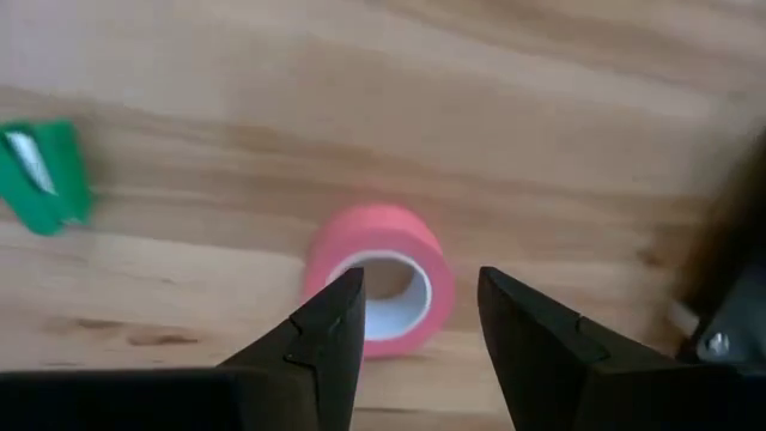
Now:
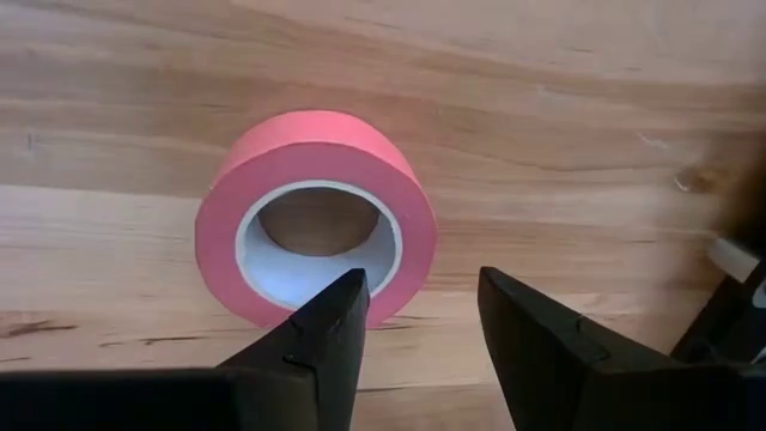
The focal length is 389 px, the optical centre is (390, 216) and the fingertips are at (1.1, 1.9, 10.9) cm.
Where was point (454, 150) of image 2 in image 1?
[469, 233]
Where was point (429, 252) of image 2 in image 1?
[449, 300]
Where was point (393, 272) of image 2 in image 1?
[422, 315]
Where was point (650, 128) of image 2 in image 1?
[609, 223]
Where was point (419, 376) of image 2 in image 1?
[435, 402]
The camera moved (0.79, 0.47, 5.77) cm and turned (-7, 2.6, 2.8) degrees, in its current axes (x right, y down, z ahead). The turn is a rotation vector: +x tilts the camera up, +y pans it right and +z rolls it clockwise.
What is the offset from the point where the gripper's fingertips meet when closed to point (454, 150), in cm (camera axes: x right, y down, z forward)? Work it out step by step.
Match in image 1: (469, 233)
Lens distortion: small
With the camera's turn undone = (469, 233) rotated by (7, -2.6, -2.8) degrees = (451, 182)
Shift in y = 182 - 150 = 32 px
Pixels from centre = 182 - 216 = -34 px
Depth = (focal length × move down - pixels from centre × move ahead) / shift = (389 × 0.47 - (-34) × 5.77) / 32 = (182.83 - (-196.18)) / 32 = 379.01 / 32 = 11.8 cm
Right of the camera = (x - centre x) × depth / focal length = (454 - 390) × 11.8 / 389 = 1.9 cm
Down from the camera = (y - centre y) × depth / focal length = (150 - 216) × 11.8 / 389 = -2.0 cm
Offset = (right, down, depth) - fingertips = (1.9, -2.0, 11.8) - (1.1, 1.9, 10.9) = (0.8, -3.9, 0.9) cm
Between the fingers? no
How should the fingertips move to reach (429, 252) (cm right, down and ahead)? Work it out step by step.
Match in image 1: (449, 300)
Lens distortion: small
With the camera's turn undone = (449, 300) rotated by (7, -2.6, -2.8) degrees = (433, 249)
Shift in x = 433 - 429 = 4 px, too small to triangulate
Depth by eye ≈ 11.1 cm
Right of the camera = (x - centre x) × depth / focal length = (429 - 390) × 11.1 / 389 = 1.1 cm
Down from the camera = (y - centre y) × depth / focal length = (252 - 216) × 11.1 / 389 = 1.0 cm
Offset = (right, down, depth) - fingertips = (1.1, 1.0, 11.1) - (1.1, 1.9, 10.9) = (0.0, -0.9, 0.2) cm
Between the fingers? yes
